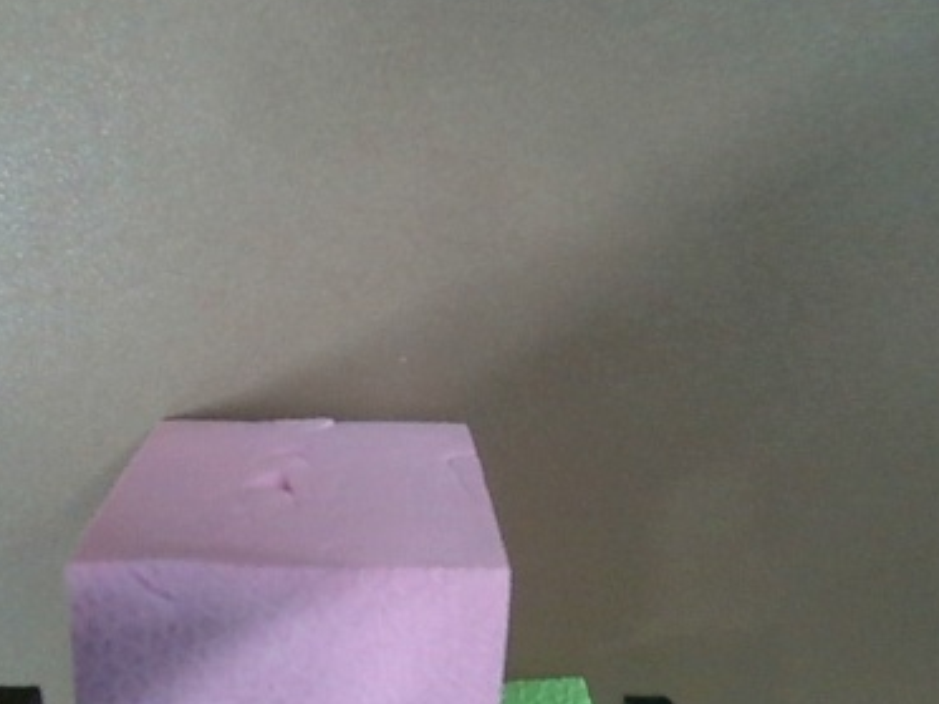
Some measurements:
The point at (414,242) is zero centimetres above the table.
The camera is eighteen centimetres above the table.
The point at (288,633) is six centimetres above the table.
